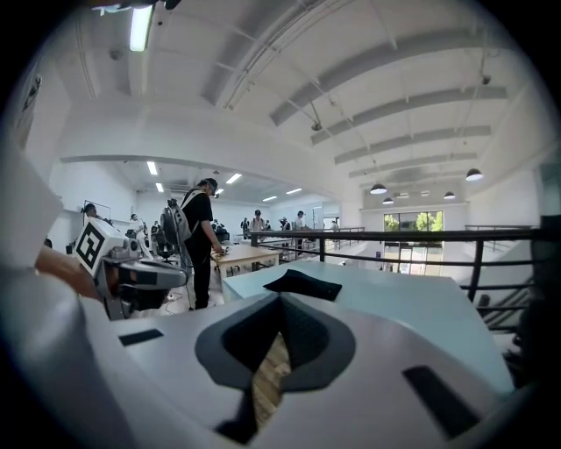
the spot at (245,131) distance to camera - 8 feet
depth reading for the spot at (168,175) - 14 feet
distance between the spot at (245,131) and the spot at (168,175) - 14 feet
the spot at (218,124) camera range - 6 feet
